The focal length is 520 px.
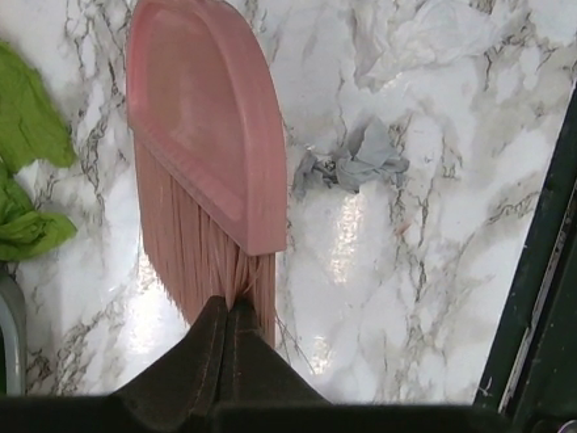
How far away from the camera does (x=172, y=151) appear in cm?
15.6

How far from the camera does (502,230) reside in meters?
0.37

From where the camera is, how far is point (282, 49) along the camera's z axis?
0.33 metres

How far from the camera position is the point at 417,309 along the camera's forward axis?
37.4 cm

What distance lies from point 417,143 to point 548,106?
0.308ft

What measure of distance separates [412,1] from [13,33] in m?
0.25

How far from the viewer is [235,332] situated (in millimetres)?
113

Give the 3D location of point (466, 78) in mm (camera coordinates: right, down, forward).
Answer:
(117, -91, 353)

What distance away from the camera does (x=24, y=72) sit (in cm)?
30.3

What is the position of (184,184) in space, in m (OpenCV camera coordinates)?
(-0.030, -0.009, 0.148)

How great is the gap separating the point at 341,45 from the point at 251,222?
10.04 inches

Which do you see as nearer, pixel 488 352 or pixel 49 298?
pixel 49 298

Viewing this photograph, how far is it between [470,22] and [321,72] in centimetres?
9.6

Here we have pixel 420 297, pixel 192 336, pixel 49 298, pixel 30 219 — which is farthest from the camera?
pixel 420 297

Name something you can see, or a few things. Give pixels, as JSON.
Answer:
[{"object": "pink brush", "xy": [205, 99]}]

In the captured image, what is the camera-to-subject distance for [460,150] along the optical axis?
1.181 ft

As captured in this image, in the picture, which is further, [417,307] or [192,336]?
[417,307]

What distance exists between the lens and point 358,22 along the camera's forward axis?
0.33 meters
